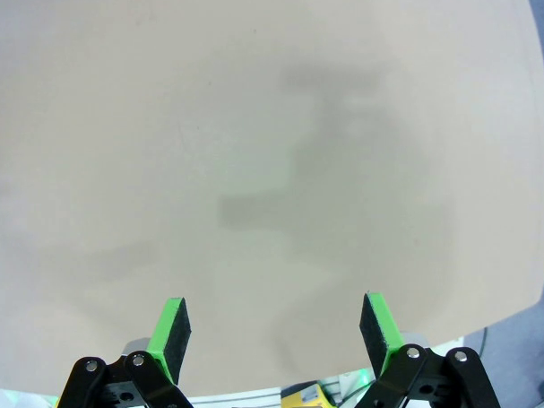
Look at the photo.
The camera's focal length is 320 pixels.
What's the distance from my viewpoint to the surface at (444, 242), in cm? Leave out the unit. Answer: 30.6
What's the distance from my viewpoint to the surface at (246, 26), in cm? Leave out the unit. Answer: 25.2
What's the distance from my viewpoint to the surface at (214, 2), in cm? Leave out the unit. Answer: 24.5
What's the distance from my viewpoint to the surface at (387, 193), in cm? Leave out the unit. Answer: 29.1
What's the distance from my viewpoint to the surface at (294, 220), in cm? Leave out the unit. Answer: 29.5
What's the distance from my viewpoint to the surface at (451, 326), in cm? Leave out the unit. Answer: 33.5
